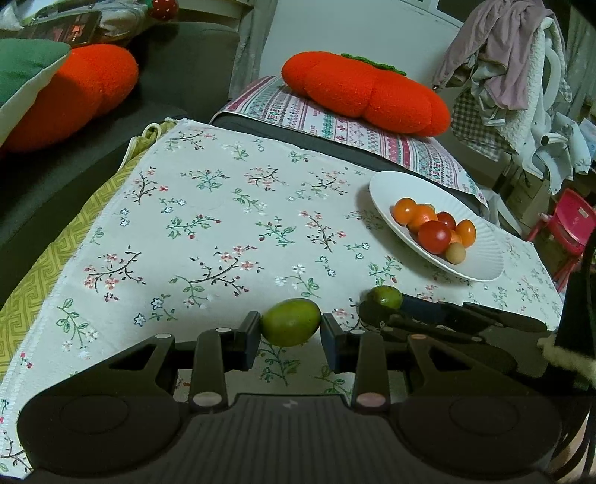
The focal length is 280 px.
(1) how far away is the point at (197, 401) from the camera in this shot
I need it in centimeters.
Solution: 6.0
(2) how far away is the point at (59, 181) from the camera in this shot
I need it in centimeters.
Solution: 21.0
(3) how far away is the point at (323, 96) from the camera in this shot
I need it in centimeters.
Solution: 42.2
